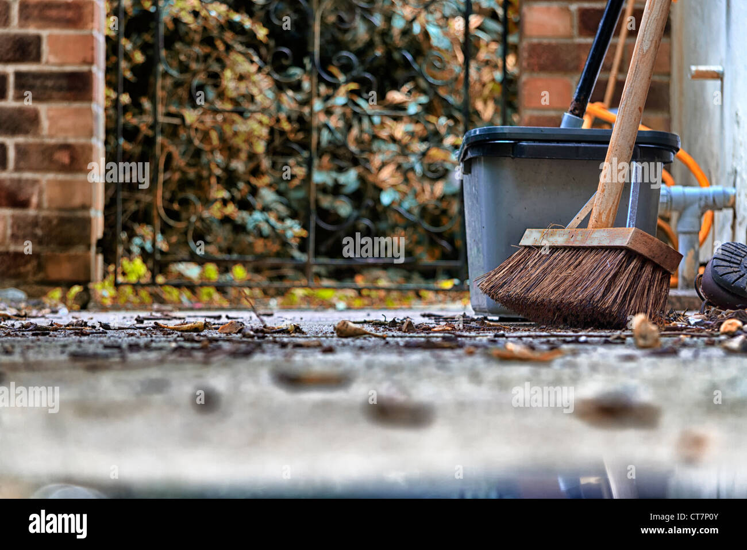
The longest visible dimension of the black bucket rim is 0.3 meters.
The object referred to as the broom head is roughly 0.3 meters long.
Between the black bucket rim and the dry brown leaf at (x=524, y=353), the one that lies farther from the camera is the black bucket rim.
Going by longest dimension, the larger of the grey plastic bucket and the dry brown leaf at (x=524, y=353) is the grey plastic bucket.
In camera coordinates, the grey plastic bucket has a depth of 1.8 meters.
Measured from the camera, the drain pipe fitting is 2.2 meters away.
